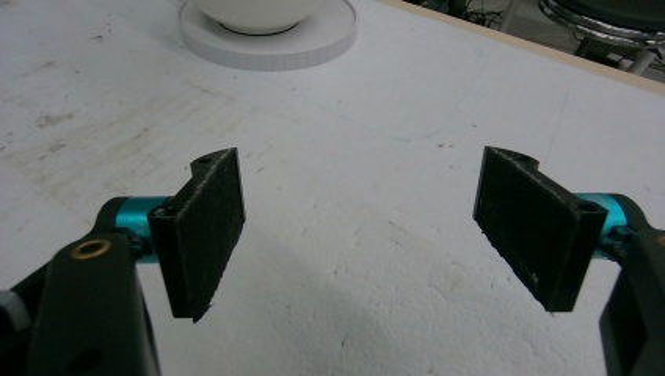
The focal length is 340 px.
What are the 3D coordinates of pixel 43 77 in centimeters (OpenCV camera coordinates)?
(-21.8, -8.4, 25.5)

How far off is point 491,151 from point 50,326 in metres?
0.113

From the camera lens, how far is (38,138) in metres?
0.213

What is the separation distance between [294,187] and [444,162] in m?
0.097

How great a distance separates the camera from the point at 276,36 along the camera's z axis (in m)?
0.288

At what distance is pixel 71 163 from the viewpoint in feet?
0.659

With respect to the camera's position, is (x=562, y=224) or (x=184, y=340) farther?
(x=184, y=340)

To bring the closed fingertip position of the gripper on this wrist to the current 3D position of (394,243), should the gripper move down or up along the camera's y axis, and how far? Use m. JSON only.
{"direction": "down", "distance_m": 0.020}

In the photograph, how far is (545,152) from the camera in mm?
227

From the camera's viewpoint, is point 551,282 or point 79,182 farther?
point 79,182

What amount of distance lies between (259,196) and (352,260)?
6.4cm

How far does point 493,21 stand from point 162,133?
1.986 meters

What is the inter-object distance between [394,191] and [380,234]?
0.103ft

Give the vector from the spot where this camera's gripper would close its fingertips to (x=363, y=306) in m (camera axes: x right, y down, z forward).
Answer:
(0.005, 0.045, 0.041)

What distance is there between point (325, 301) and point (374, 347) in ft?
0.092

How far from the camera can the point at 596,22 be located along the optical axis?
29.03 inches

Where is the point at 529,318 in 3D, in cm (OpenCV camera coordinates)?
(8.9, 5.9, 15.2)

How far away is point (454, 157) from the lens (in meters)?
0.220

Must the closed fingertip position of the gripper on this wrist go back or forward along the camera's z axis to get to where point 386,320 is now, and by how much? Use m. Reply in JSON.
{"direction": "forward", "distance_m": 0.037}

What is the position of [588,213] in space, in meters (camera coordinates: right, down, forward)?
(0.056, 0.005, 0.073)

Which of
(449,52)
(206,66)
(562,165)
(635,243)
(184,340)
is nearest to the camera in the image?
(635,243)

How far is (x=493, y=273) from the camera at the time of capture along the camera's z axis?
0.166 meters

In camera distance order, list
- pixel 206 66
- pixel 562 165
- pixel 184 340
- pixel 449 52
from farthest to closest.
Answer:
1. pixel 449 52
2. pixel 206 66
3. pixel 562 165
4. pixel 184 340

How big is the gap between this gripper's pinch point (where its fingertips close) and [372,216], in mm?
75

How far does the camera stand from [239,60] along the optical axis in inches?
10.76

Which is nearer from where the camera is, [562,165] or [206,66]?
[562,165]

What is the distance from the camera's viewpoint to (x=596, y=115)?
10.15 inches
